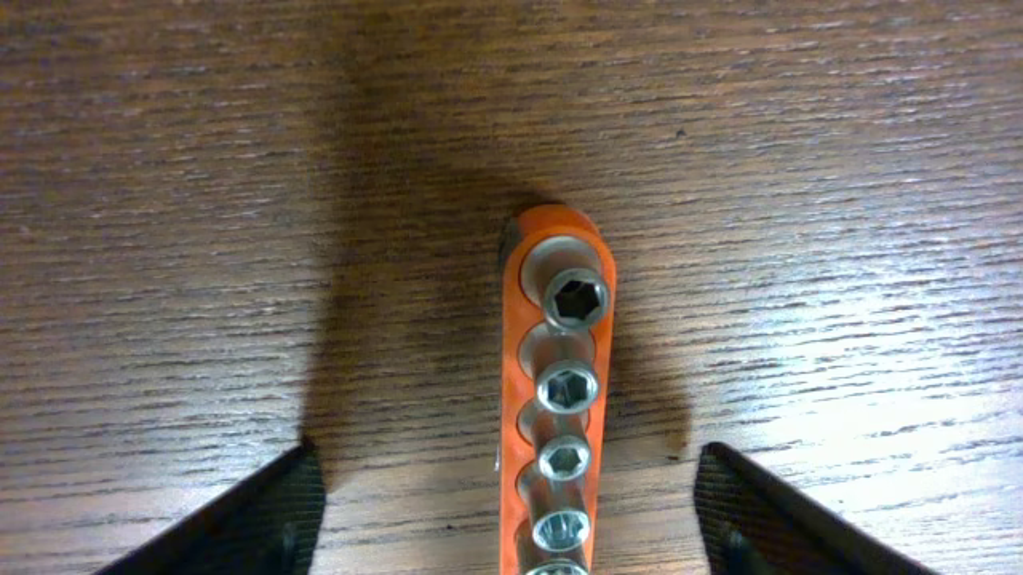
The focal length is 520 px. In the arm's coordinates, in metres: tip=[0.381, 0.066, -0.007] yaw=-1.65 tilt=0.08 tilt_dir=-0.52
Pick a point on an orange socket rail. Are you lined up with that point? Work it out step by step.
Orange socket rail: at (552, 221)
Going straight down, the gripper lands at: (508, 471)
Error right in the picture ≈ 0.006 m
Error up in the picture ≈ 0.049 m
Picture right, in the arm's axes = (cos(yaw), sin(yaw)) = (cos(-1.65), sin(-1.65)) = (-0.079, -0.997)
Picture up, in the arm's axes = (-sin(yaw), cos(yaw)) = (0.997, -0.079)
Move = error right · picture right + error up · picture up = 0.006 · (-0.079, -0.997) + 0.049 · (0.997, -0.079) = (0.048, -0.010) m
Target = tip + move = (0.381, 0.066) + (0.048, -0.010) = (0.429, 0.056) m
Length of the move = √(0.048² + (-0.010)²) = 0.049 m
Lined up (within 0.02 m)? 0.049 ≥ 0.02, so no
